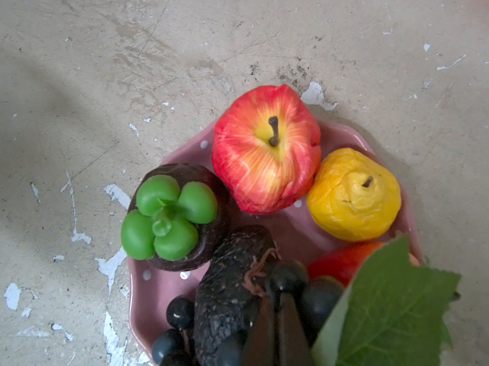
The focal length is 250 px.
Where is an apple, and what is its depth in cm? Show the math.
Position in the image: (266, 137)
Opposite edges: (222, 180), (314, 117)
Size in the image = √((314 − 222)² + (180 − 117)²) = 112 px
Actual size ≈ 6.0 cm
Depth = focal length × actual size ÷ size in the image = 250 × 6.0 ÷ 112 = 13.4 cm
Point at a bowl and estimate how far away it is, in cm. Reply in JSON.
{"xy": [304, 242], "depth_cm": 18.5}
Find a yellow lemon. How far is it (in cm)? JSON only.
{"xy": [354, 195], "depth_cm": 13.4}
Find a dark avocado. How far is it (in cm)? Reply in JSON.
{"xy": [224, 297], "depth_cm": 12.9}
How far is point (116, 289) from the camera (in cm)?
18.8
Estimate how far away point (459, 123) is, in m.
0.21
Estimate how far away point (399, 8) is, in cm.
23.7
